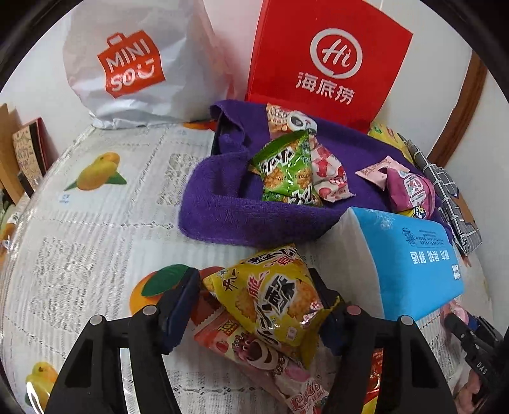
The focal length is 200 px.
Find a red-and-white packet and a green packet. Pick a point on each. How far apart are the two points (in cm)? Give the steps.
Red-and-white packet: at (289, 382), depth ≈ 7.3 cm
Green packet: at (283, 163), depth ≈ 14.9 cm
Offset across the image ≈ 12.8 cm
Depth offset = 14.9 - 7.3 = 7.6 cm
Straight-line distance = √(offset across the image² + depth offset²) = √(12.8² + 7.6²) = 14.9 cm
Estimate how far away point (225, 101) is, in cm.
23.3
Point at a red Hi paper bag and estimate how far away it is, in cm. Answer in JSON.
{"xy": [317, 63], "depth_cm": 20.1}
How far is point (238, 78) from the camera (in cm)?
30.5
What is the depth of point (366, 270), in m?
0.10
